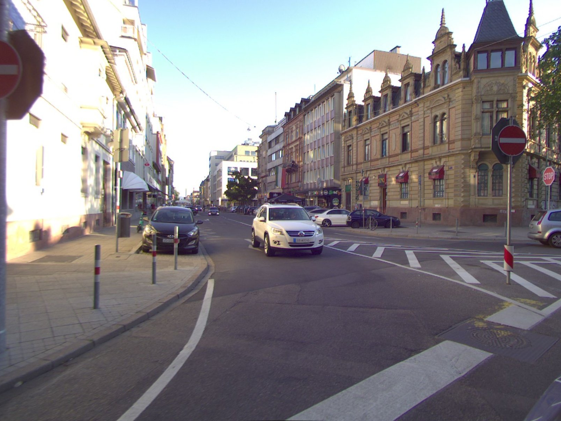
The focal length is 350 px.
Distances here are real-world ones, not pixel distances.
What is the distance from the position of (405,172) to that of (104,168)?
2317 centimetres

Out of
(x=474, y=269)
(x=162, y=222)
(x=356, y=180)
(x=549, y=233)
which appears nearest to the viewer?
(x=474, y=269)

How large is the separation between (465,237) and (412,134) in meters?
14.5

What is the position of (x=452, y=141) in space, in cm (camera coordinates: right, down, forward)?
(1262, -486, 2520)

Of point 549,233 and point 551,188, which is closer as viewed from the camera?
point 549,233

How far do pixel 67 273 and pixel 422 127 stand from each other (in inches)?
1144

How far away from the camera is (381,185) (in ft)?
113

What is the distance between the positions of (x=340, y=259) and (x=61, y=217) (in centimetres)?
947

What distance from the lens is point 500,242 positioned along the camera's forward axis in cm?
1479

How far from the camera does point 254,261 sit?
9629 millimetres

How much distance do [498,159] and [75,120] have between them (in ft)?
81.9

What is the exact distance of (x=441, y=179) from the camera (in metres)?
26.3

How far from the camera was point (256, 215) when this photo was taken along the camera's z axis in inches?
535

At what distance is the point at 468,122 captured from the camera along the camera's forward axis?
79.0 ft

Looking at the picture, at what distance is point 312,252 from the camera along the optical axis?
11.3 metres

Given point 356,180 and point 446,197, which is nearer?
point 446,197

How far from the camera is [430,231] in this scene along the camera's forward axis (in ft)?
63.5

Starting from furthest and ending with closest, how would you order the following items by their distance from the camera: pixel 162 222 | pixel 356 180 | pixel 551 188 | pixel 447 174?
pixel 356 180 → pixel 551 188 → pixel 447 174 → pixel 162 222

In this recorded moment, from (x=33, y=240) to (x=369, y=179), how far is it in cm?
3129

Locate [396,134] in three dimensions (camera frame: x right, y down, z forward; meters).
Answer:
(10.69, -6.77, 31.91)

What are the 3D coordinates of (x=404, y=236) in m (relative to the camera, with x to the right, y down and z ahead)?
(6.67, 1.33, 18.57)

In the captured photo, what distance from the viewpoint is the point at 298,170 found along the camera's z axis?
188ft
